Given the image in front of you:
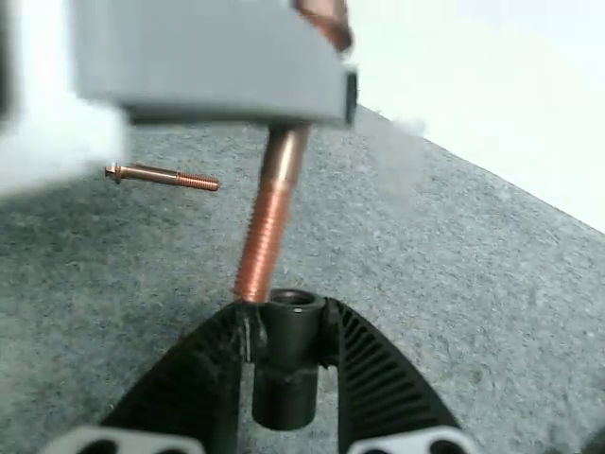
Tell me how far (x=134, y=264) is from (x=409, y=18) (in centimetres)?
34.3

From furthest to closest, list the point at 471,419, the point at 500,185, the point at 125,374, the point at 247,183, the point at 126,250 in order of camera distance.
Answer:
the point at 500,185 → the point at 247,183 → the point at 126,250 → the point at 471,419 → the point at 125,374

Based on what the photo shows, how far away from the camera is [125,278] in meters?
0.24

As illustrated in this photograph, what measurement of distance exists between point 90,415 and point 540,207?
40.2cm

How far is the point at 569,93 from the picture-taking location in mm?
374

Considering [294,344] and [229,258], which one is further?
[229,258]

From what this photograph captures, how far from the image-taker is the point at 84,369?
19.6 cm

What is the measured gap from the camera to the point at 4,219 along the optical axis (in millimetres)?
244

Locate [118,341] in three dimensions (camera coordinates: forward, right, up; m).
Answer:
(0.209, -0.095, -0.056)

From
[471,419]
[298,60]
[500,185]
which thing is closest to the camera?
[298,60]

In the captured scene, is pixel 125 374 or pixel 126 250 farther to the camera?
pixel 126 250

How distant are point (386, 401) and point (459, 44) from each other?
1.308 feet

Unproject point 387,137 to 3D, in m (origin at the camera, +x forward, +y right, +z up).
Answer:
(0.441, 0.076, 0.093)

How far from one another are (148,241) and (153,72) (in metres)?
0.23

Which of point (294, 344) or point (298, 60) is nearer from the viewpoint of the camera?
point (298, 60)

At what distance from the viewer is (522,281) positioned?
0.33 metres

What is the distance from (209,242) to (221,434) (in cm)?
19.9

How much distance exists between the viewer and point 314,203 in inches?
12.94

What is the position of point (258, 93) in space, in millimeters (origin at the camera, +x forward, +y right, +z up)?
(66, -8, 21)

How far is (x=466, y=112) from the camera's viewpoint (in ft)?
1.40

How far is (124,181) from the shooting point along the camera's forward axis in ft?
0.96

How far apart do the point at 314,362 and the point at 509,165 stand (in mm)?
381

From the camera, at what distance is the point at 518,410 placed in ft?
0.79
